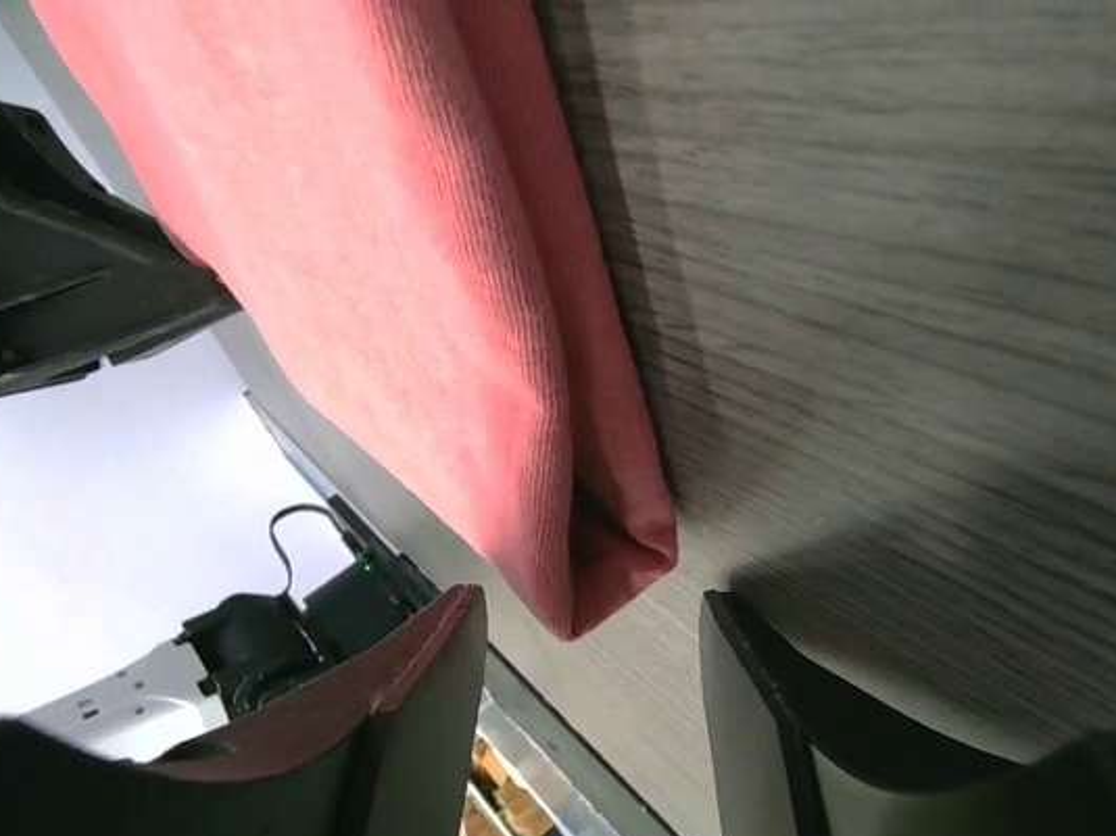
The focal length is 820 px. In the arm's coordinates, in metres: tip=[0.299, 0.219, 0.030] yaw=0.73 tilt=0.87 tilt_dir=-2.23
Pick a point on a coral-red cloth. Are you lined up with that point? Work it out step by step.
Coral-red cloth: pixel (364, 157)
Going straight down, the gripper lands at: (670, 537)
Offset right in the image ≈ -0.037 m
Offset up in the image ≈ 0.074 m
Image right, in the arm's axes = (cos(yaw), sin(yaw)) = (cos(0.73), sin(0.73)) = (0.745, 0.667)
Image up, in the arm's axes = (-sin(yaw), cos(yaw)) = (-0.667, 0.745)
Move = offset right × image right + offset up × image up = -0.037 × (0.745, 0.667) + 0.074 × (-0.667, 0.745) = (-0.077, 0.030) m
Target = tip + move = (0.299, 0.219) + (-0.077, 0.030) = (0.222, 0.249) m
Distance to move = √((-0.077)² + 0.030²) = 0.083 m
Lined up (within 0.02 m)? 0.083 ≥ 0.02, so no
